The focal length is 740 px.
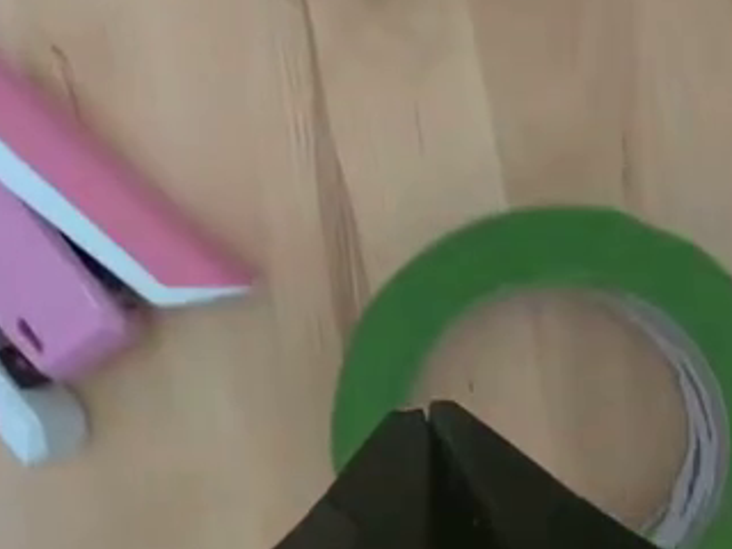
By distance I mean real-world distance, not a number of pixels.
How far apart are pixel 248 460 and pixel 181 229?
73 millimetres

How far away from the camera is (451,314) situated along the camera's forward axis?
0.193m

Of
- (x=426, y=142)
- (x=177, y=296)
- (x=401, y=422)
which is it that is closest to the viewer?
(x=401, y=422)

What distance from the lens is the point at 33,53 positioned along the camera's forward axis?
0.235 m

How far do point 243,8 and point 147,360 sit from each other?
112 millimetres

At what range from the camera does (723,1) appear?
21.3 centimetres

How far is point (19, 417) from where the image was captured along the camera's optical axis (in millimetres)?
202

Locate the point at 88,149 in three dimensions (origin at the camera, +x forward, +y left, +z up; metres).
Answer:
(0.212, 0.079, 0.035)

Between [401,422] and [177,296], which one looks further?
[177,296]

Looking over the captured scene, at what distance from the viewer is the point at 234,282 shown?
20.6 cm

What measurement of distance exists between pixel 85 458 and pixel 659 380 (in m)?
0.175

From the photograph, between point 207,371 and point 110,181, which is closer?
point 110,181

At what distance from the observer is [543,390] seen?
21.5 centimetres

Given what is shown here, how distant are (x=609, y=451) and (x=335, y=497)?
16.0 centimetres

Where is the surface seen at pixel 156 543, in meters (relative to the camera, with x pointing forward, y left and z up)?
(0.226, 0.065, -0.084)

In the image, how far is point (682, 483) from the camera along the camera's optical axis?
0.681ft

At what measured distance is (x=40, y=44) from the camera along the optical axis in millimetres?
235
